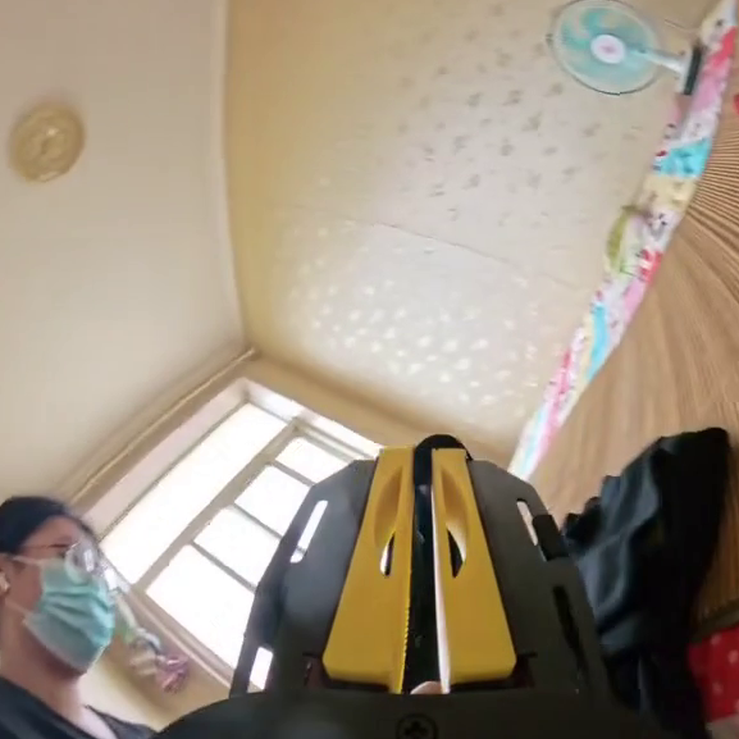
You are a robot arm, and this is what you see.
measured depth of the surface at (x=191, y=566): 235.2 cm
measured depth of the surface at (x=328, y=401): 337.8 cm
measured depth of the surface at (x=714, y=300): 41.6 cm
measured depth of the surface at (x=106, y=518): 256.7 cm
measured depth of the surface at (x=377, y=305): 266.7 cm
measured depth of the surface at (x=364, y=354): 300.1 cm
